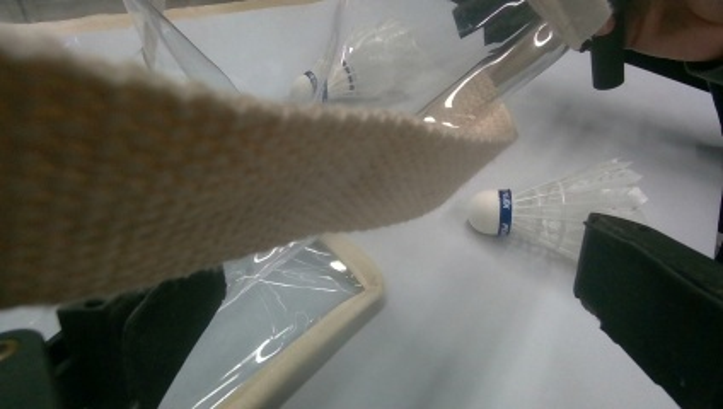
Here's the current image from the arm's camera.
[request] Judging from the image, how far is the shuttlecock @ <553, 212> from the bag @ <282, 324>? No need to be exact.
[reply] Approx. 144mm.
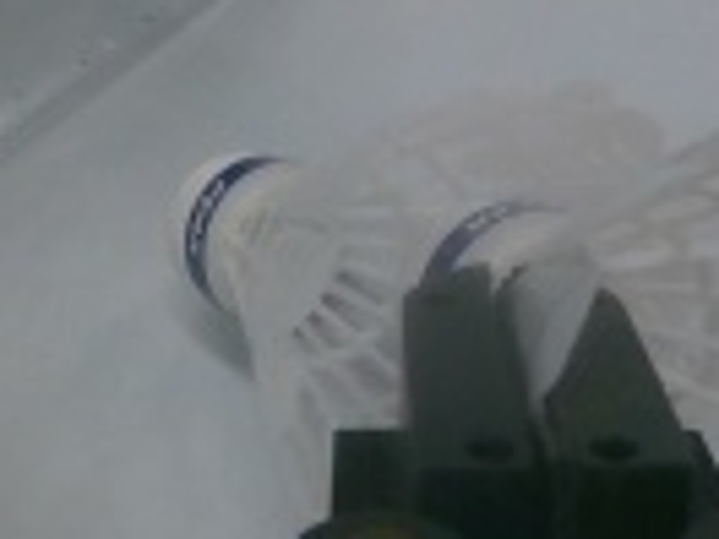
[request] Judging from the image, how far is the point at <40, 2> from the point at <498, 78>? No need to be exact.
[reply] Approx. 123mm.
